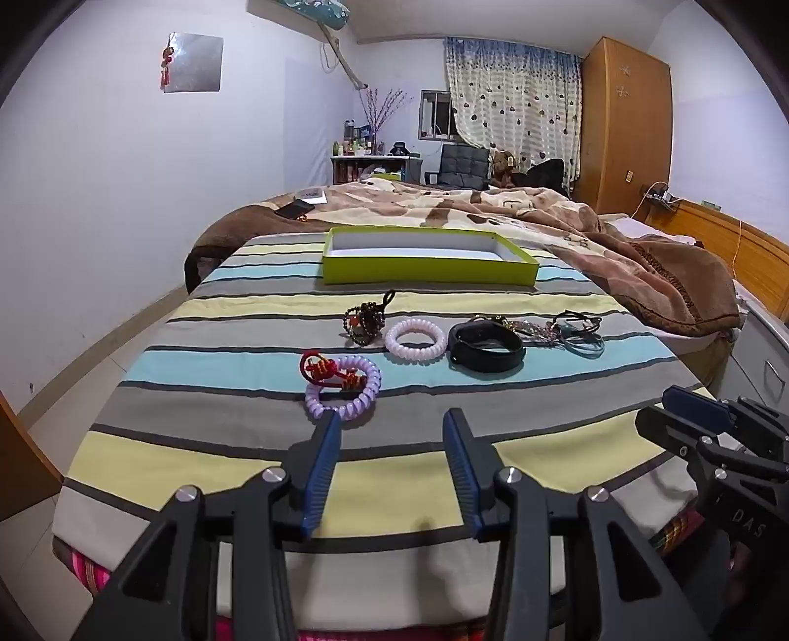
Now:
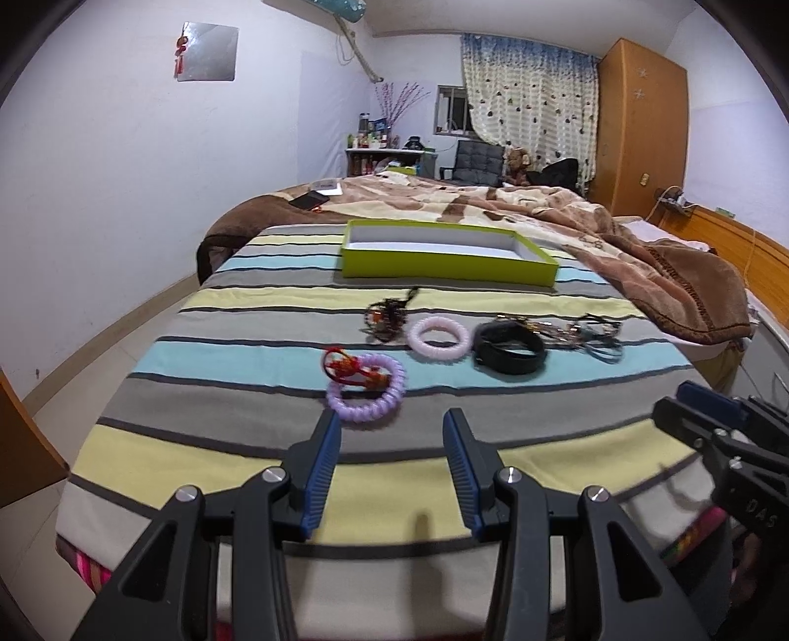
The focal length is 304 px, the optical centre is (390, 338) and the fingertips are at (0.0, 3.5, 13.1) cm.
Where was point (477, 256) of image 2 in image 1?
[457, 259]
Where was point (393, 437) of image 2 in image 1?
[369, 435]
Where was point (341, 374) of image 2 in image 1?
[319, 377]
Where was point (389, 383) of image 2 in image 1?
[365, 384]
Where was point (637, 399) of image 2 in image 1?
[618, 393]
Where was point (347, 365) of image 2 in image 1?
[323, 367]
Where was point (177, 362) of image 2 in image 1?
[165, 370]
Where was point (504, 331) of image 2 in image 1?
[481, 330]
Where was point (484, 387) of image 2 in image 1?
[458, 386]
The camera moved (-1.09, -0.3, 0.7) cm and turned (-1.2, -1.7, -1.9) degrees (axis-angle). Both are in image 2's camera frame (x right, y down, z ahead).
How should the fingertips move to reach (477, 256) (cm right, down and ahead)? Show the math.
Same point in image 1: (457, 259)
Lens distortion: small
Without the rotation = (457, 259) rotated by (1.2, 1.7, 1.9) degrees = (470, 254)
Parallax in x = 470 - 477 = -7 px, too small to triangulate
Depth: about 33.4 cm
Right of the camera: about 10.0 cm
Down from the camera: about -9.5 cm
Offset = (right, down, depth) - fingertips = (10.0, -9.5, 33.4) - (0.0, 3.5, 13.1) = (10.0, -13.0, 20.3) cm
If I closed now, would that point be between the fingertips? no
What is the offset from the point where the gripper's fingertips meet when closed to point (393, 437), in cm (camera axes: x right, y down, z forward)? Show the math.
Same point in image 1: (369, 435)
Lens distortion: too large to triangulate
Depth: about 16.4 cm
Right of the camera: about 0.2 cm
Down from the camera: about 5.5 cm
Offset = (right, down, depth) - fingertips = (0.2, 5.5, 16.4) - (0.0, 3.5, 13.1) = (0.2, 2.0, 3.3) cm
If I closed now, would that point be between the fingertips? no
